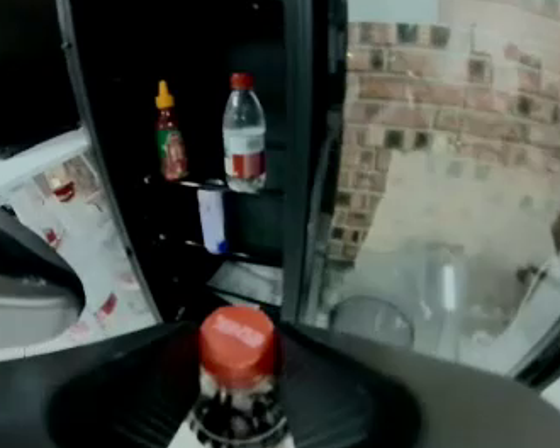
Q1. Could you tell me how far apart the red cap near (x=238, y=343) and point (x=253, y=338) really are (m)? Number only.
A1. 0.006

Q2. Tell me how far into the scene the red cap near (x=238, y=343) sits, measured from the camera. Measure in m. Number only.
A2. 0.092

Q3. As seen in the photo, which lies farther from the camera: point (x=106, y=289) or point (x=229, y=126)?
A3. point (x=106, y=289)

